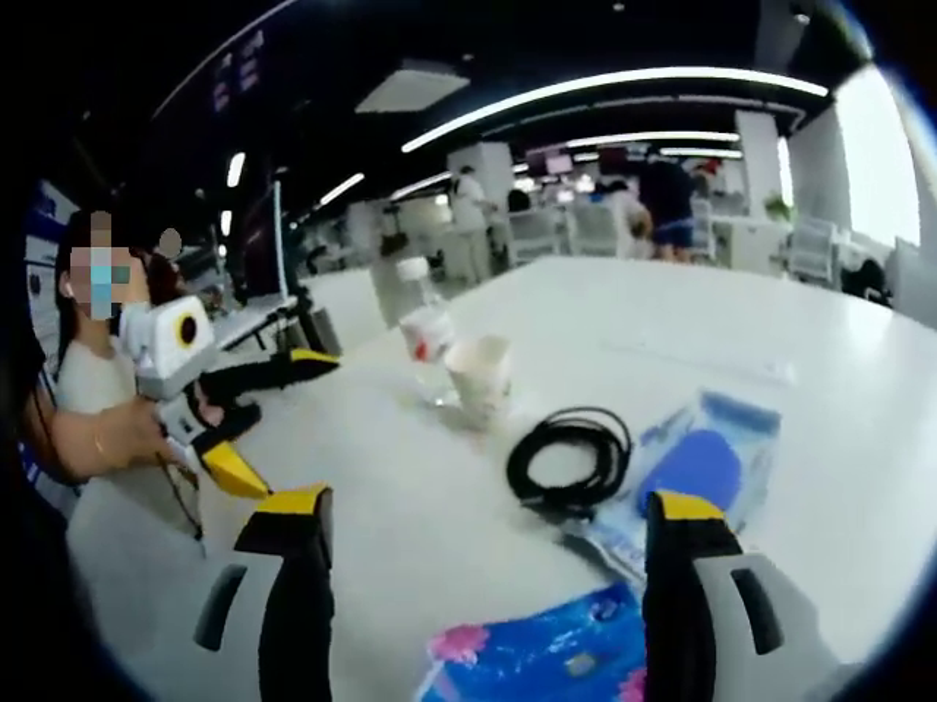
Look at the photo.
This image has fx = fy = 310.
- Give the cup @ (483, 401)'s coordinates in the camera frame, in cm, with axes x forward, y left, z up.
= (29.7, 0.1, -4.4)
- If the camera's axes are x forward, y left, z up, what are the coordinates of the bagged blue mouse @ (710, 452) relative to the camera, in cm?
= (20.5, -19.3, -8.3)
